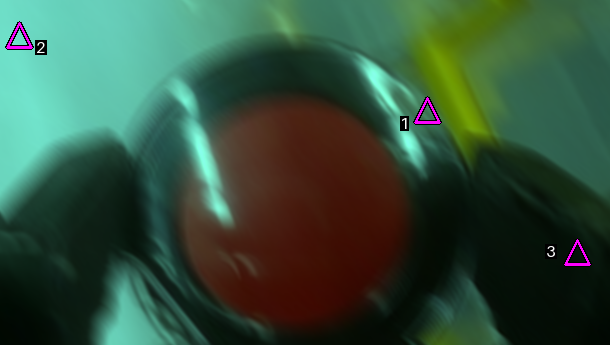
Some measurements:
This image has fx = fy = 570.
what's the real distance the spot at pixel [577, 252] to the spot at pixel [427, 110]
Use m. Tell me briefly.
My estimate is 0.03 meters.
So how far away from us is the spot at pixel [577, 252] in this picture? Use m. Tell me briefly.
0.07 meters.
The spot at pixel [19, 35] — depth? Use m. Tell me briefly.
Estimated at 0.28 meters.
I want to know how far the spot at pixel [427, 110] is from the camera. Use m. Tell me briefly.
Approximately 0.09 meters.
